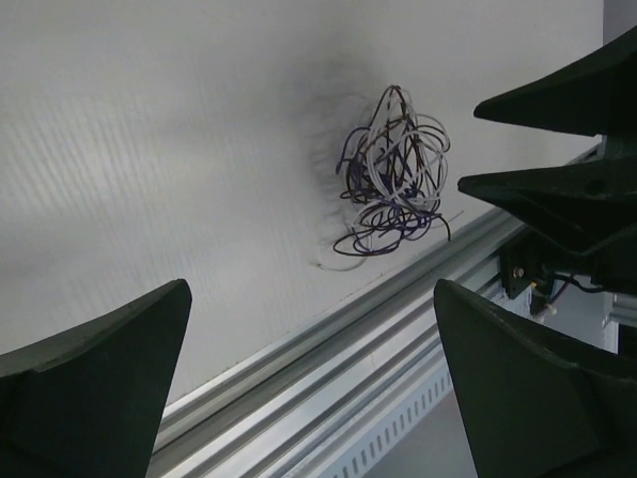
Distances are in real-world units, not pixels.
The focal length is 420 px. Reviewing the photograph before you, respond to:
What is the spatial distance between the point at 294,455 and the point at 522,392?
0.280m

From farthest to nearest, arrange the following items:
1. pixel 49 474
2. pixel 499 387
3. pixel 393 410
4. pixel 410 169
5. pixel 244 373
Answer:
pixel 393 410
pixel 410 169
pixel 244 373
pixel 499 387
pixel 49 474

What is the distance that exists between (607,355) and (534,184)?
164 millimetres

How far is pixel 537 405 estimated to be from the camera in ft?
0.264

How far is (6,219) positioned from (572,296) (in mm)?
726

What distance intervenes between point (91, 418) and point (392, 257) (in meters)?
0.306

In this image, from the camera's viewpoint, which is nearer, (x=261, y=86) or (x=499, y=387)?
(x=499, y=387)

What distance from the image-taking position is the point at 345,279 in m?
0.334

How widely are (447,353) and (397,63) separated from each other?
0.275 m

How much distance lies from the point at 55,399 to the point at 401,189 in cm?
29.0

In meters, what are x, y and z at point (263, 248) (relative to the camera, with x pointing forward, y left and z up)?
(0.280, 0.039, -0.007)

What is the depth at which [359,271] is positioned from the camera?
34.4 centimetres

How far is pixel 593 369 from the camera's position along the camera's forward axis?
0.070m

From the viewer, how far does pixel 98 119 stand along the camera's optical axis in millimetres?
207

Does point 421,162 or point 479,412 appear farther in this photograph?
point 421,162

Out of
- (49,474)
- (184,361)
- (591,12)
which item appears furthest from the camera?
(591,12)

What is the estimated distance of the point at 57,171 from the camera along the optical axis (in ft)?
0.650

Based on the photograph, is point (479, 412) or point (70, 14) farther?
point (70, 14)

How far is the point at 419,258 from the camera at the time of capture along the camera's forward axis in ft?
1.301

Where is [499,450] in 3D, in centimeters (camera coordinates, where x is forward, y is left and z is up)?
(9.7, -4.2, -5.0)

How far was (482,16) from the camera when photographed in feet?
1.360

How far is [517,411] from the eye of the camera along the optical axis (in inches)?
3.49

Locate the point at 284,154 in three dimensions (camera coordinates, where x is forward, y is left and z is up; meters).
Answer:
(0.282, 0.025, 0.057)
